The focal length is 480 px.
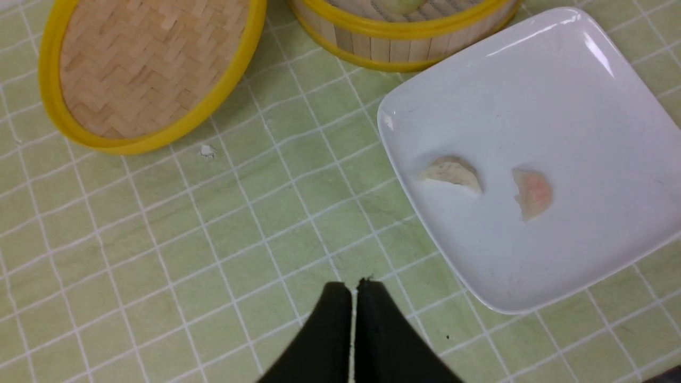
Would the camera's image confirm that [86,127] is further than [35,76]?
No

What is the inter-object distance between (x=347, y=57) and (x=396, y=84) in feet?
0.183

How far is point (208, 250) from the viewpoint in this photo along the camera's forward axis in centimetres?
45.0

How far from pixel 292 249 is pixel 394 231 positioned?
9.6cm

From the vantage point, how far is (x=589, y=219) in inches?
16.73

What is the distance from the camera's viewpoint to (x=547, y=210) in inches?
16.92

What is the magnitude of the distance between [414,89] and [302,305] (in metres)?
0.225

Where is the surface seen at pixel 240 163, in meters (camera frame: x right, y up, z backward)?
(-0.099, 0.033, -0.468)

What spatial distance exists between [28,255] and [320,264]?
0.923ft

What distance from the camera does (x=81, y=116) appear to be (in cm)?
47.5

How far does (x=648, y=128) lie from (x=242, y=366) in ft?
1.378

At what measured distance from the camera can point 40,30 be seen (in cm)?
52.5

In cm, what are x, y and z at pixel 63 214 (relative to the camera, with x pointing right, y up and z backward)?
(-27.2, -1.7, -46.9)

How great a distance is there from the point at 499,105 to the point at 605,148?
0.101 metres

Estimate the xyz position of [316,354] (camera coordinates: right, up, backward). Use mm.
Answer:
(-4, -27, -82)

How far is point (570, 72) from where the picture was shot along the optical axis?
1.505ft

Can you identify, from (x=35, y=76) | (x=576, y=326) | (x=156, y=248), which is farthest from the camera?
(x=35, y=76)

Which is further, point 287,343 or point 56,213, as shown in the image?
point 56,213

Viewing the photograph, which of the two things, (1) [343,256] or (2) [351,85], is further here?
(2) [351,85]

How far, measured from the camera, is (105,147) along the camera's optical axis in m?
0.436

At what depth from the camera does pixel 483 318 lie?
0.416 metres

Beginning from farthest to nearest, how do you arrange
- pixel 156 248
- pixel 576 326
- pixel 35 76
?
pixel 35 76, pixel 156 248, pixel 576 326

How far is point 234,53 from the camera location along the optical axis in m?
0.421
